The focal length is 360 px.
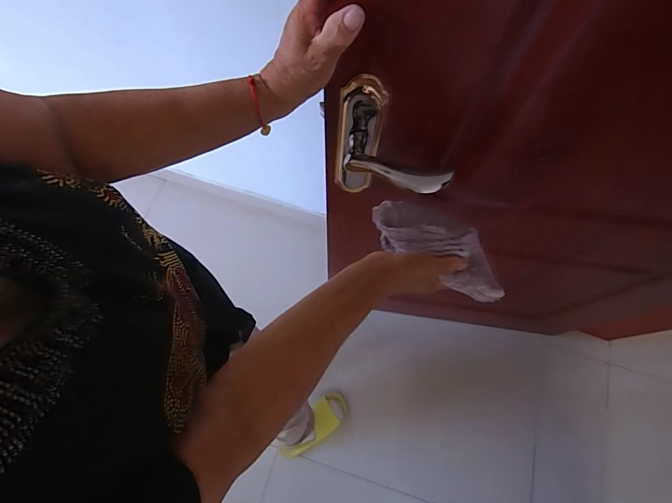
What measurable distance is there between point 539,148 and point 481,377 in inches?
40.60

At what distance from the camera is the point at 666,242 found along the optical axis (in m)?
0.58

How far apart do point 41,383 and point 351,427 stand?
1.19m

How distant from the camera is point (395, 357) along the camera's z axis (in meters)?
1.28

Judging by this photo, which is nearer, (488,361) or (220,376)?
(220,376)

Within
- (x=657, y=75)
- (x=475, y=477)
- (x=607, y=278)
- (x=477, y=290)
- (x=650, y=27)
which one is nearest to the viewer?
(x=650, y=27)

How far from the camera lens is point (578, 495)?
123.4cm

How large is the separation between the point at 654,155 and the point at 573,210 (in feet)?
0.47

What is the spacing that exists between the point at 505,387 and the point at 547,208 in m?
0.91

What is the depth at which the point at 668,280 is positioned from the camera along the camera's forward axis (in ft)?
2.34

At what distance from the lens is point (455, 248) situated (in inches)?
17.21

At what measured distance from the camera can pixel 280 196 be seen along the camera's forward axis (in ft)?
4.58

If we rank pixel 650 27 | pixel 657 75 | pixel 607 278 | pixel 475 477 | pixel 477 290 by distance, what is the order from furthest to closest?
pixel 475 477
pixel 607 278
pixel 477 290
pixel 657 75
pixel 650 27

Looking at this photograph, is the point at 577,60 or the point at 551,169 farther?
the point at 551,169

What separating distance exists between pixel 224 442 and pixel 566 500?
1.49 metres

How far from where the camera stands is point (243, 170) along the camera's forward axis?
1.33 metres

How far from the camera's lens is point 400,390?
4.112 ft

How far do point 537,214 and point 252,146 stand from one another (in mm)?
950

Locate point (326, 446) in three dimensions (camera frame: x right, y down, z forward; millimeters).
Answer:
(-31, 649, 1203)

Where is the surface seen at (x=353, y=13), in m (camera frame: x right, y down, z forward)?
(0.014, -0.188, 0.285)

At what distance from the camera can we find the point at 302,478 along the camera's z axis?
1745 mm

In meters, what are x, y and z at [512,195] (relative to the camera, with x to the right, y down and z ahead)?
(0.252, -0.080, 0.515)
